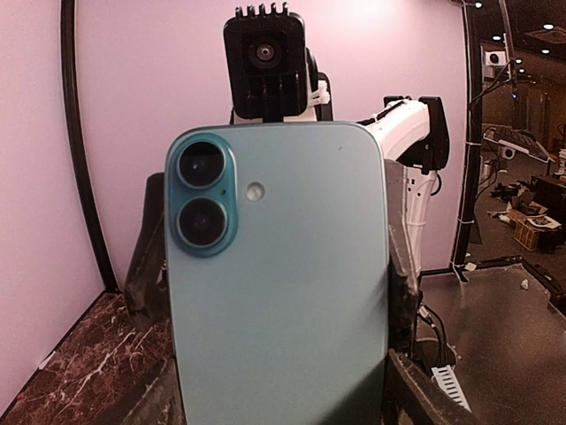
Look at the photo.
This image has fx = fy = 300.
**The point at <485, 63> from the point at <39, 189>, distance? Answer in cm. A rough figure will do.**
110 centimeters

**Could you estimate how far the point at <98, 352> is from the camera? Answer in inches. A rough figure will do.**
21 inches

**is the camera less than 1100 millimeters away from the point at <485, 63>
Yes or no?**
Yes

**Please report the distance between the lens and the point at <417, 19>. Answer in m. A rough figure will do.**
0.54 meters

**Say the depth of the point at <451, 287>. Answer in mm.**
678 millimeters

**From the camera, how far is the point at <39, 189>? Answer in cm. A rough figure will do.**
56 centimeters

